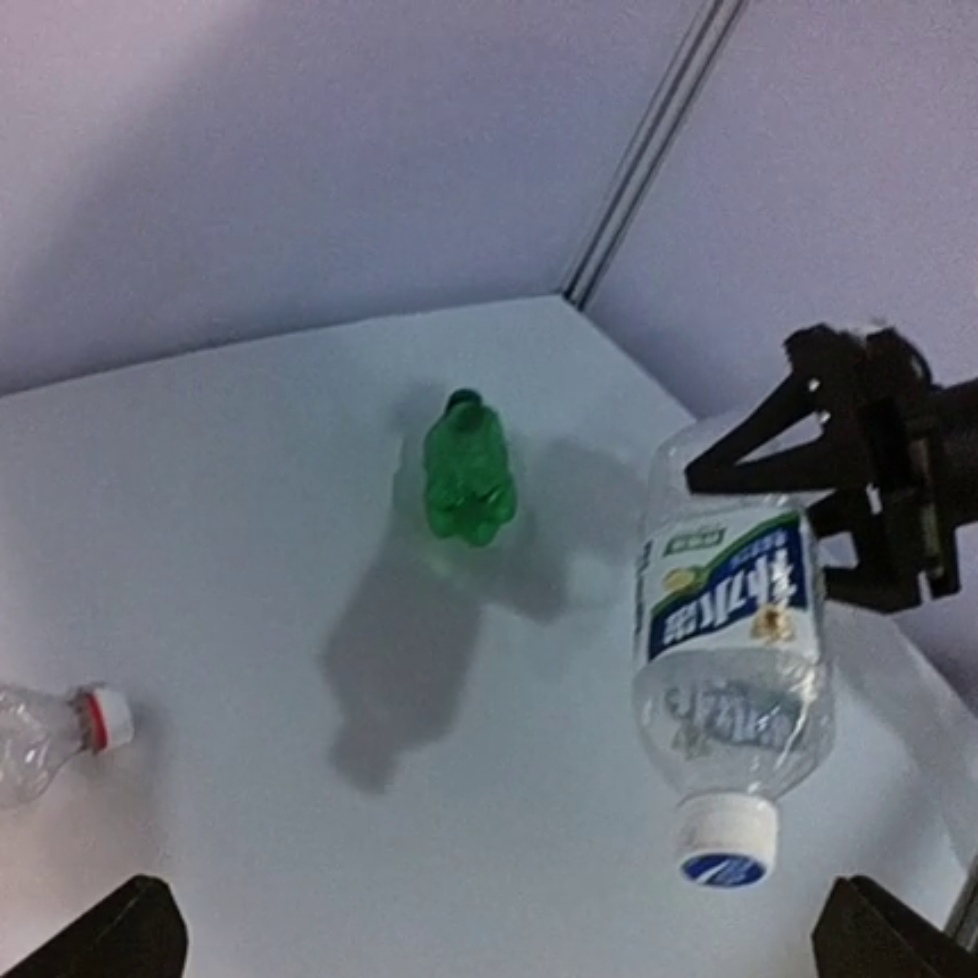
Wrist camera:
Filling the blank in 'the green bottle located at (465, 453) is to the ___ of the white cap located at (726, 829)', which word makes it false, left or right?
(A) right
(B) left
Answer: (A)
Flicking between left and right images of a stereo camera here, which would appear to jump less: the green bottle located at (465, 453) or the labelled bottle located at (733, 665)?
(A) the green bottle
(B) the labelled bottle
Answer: (A)
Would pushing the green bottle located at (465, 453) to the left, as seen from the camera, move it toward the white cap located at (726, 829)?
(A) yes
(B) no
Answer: (B)
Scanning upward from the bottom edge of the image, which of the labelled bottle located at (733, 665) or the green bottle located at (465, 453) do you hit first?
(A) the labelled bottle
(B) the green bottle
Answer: (A)
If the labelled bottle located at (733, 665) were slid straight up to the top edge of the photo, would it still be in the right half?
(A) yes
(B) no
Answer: (A)
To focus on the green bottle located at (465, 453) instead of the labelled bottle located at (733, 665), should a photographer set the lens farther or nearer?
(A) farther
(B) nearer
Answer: (A)
